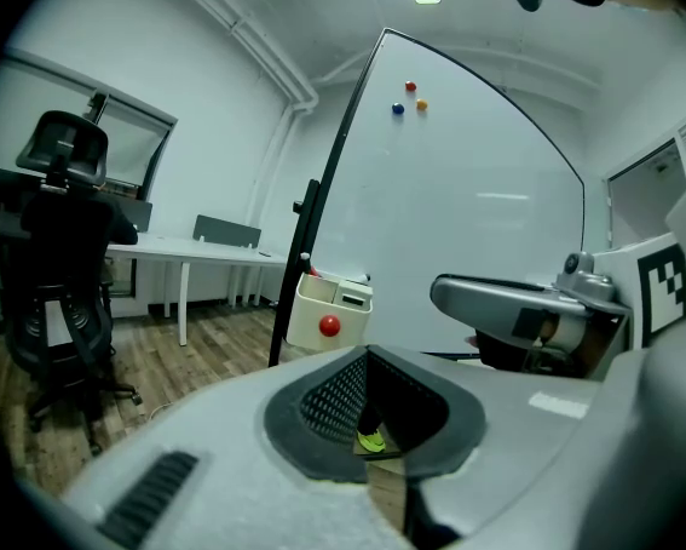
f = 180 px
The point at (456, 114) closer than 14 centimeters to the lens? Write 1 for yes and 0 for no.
0
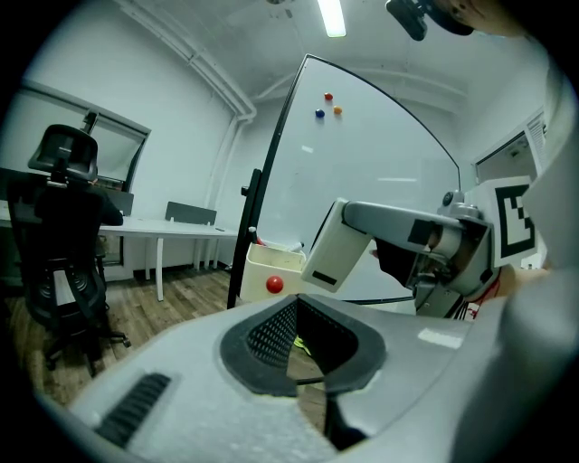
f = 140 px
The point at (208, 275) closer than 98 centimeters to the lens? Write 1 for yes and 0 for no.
0
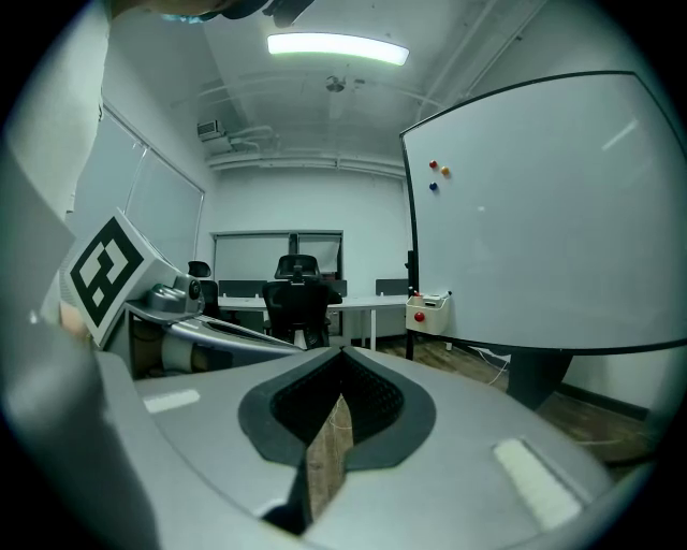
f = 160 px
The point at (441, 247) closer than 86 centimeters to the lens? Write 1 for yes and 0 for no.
1
